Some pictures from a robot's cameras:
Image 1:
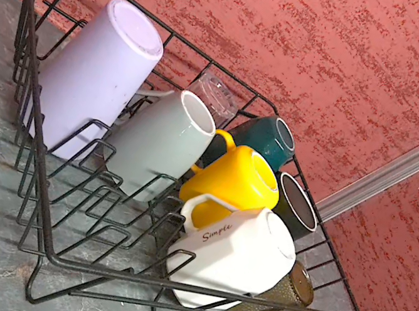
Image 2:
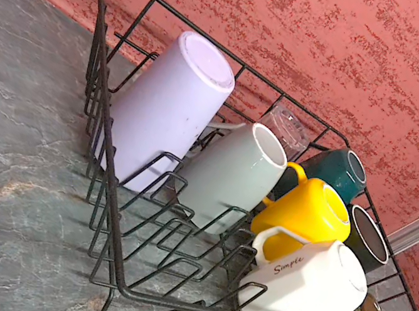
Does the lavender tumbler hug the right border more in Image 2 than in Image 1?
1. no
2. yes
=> 2. yes
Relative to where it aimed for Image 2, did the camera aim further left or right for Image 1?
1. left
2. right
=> 2. right
